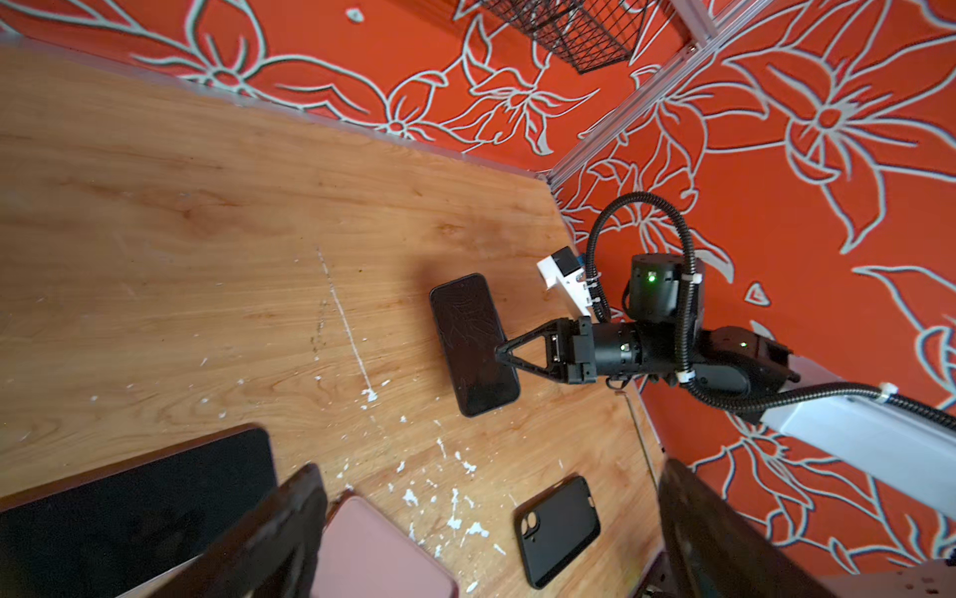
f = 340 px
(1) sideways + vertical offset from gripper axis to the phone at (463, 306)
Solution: Move the gripper 0.9 inches left and 4.7 inches down.
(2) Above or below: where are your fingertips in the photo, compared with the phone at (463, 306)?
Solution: The fingertips appear below the phone at (463, 306) in the photo.
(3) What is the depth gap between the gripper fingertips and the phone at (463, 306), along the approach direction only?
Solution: 12.1 inches from the fingertips.
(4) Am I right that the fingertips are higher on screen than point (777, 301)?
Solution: No.
